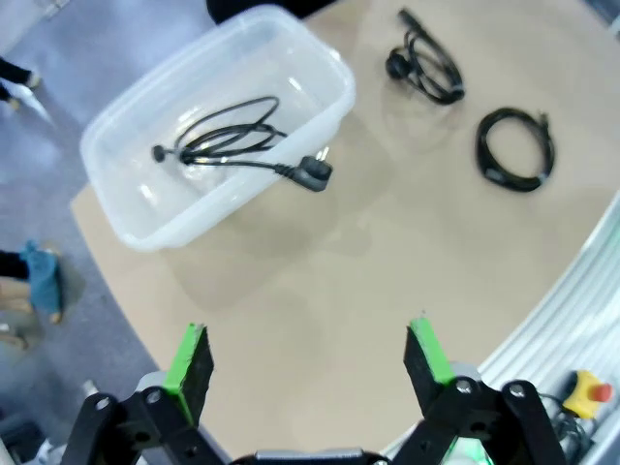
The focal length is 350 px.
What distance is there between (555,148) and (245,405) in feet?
2.022

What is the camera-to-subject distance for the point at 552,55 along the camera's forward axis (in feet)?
1.649

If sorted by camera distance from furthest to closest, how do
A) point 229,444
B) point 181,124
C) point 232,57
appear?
point 181,124 → point 232,57 → point 229,444

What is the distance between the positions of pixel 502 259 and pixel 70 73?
2.388m

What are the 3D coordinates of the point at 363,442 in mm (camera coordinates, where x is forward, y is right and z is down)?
(410, 73, 270)

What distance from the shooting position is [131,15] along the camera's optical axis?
170.0cm

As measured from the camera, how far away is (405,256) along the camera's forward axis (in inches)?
17.80

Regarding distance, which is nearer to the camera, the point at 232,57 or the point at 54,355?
the point at 232,57

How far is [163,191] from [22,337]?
1.680 meters

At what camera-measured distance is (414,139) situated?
48.2cm

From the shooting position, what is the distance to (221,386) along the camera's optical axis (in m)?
0.435

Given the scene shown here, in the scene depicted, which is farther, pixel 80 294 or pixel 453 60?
pixel 80 294

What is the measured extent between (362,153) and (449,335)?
0.277m

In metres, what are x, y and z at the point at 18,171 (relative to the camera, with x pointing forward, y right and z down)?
(1.553, -1.726, -0.397)

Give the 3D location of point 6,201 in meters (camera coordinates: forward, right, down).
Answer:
(1.521, -1.799, -0.218)

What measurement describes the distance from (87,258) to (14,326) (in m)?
0.687

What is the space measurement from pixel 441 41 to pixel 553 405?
0.723 meters

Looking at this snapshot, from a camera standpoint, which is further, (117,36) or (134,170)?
(117,36)

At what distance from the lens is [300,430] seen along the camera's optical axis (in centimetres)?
41.8

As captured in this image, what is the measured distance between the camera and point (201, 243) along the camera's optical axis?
474 mm

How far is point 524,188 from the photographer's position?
1.460 ft

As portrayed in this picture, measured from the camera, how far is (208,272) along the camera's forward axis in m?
0.465

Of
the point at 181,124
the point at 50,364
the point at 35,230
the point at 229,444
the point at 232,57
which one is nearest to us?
the point at 229,444
